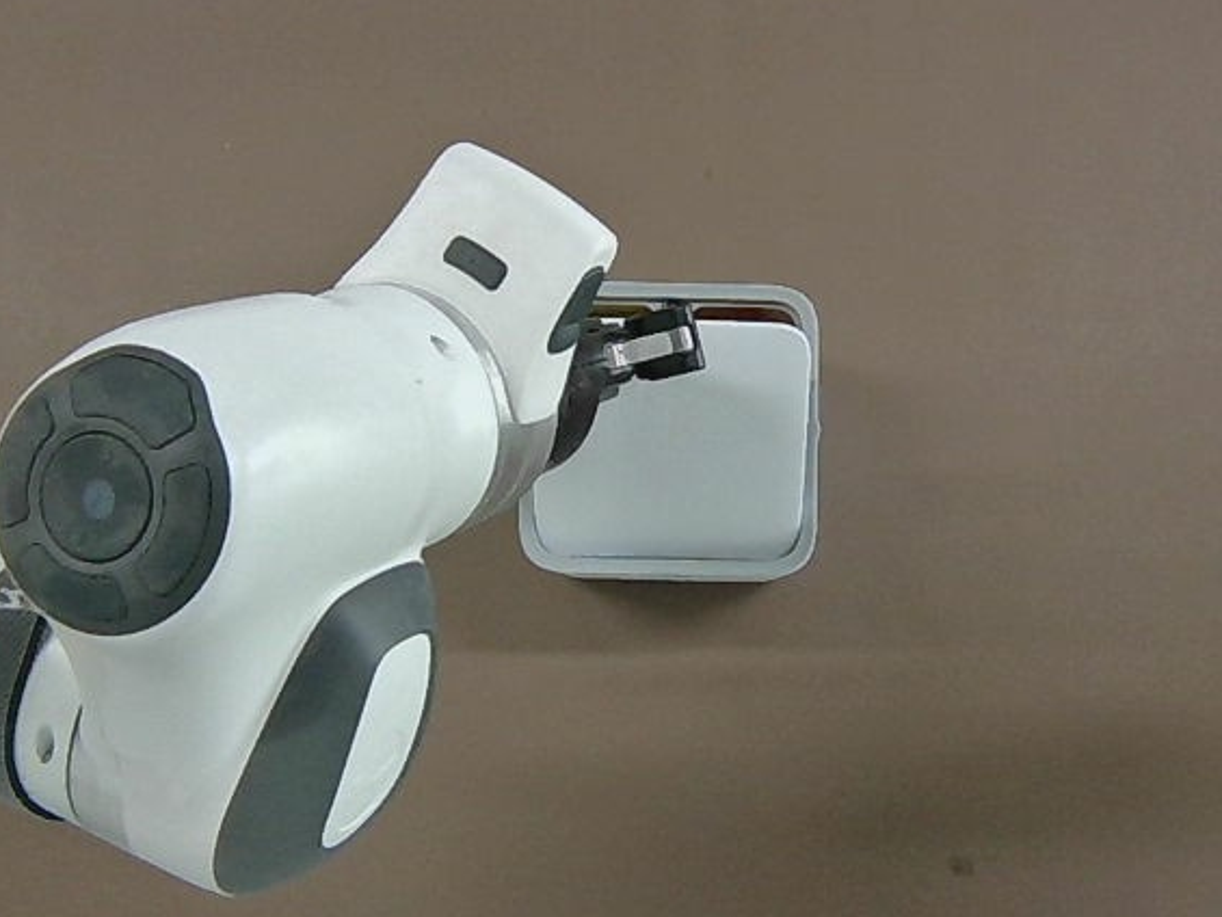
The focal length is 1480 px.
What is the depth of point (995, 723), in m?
0.860
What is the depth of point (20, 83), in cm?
90.0
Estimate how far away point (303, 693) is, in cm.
41.1
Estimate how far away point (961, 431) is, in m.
0.885
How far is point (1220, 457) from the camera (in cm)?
88.6
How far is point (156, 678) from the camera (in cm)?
38.5
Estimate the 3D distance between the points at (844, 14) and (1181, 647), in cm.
43.5
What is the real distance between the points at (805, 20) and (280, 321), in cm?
59.5
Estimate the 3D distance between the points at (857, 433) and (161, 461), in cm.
57.0
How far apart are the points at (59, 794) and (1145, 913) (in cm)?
62.8
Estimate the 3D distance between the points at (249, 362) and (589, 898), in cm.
54.8
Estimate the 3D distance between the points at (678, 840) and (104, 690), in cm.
50.8
